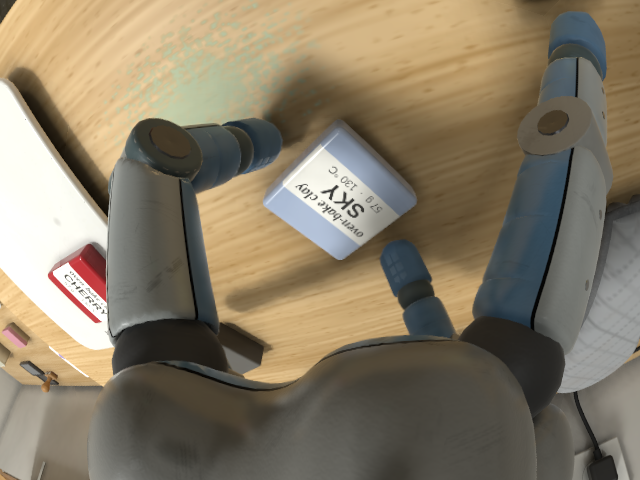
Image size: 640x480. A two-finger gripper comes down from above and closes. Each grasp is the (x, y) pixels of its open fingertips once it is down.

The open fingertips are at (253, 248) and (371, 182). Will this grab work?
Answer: No

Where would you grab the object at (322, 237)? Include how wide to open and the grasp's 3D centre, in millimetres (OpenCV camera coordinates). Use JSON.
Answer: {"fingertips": [[279, 141], [389, 232]], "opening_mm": 77, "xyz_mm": [10, -25, 164]}

